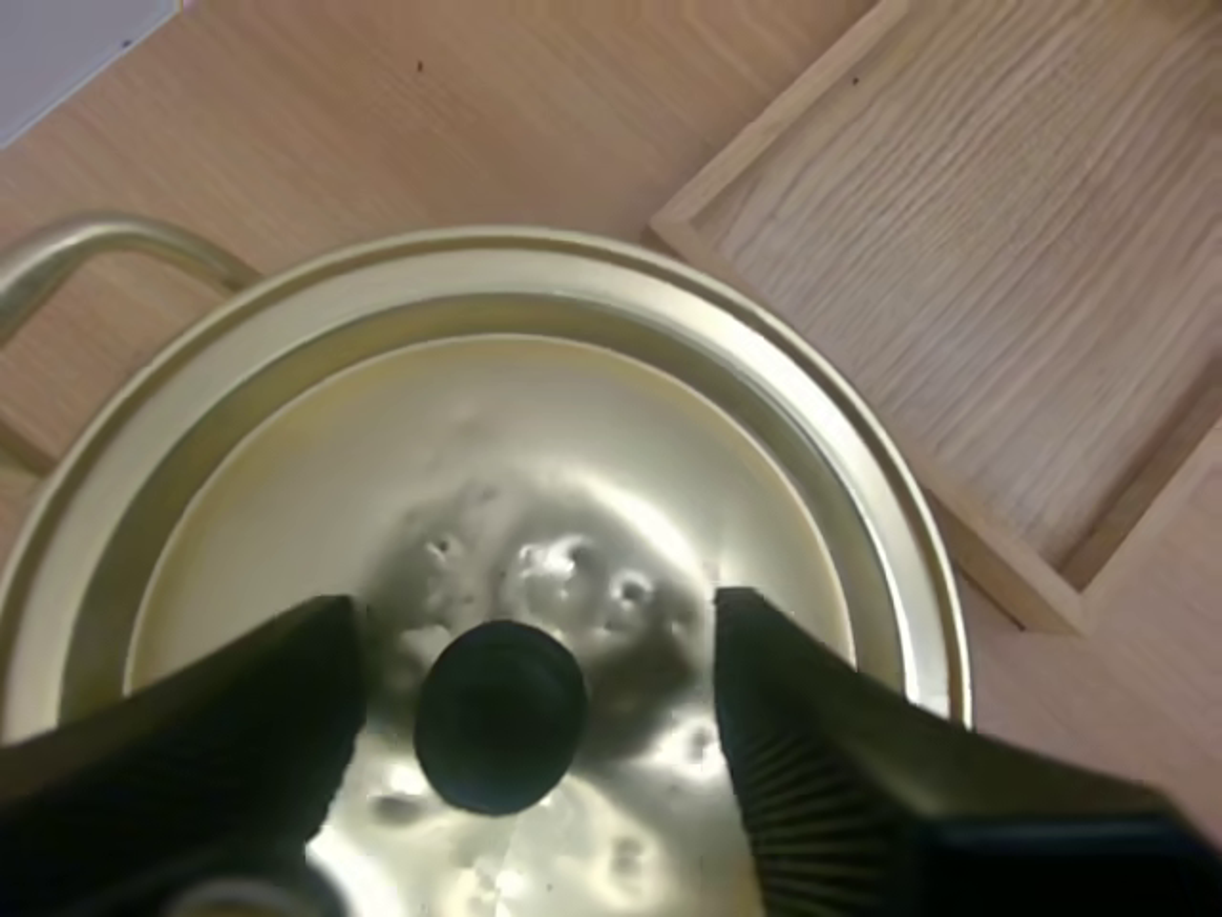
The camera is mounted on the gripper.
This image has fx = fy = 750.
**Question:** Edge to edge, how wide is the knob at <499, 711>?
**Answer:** Around 2.5 centimetres across.

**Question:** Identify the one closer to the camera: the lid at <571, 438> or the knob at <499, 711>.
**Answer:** The knob is closer to the camera.

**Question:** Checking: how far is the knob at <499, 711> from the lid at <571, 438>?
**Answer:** I'd say 5.2 centimetres.

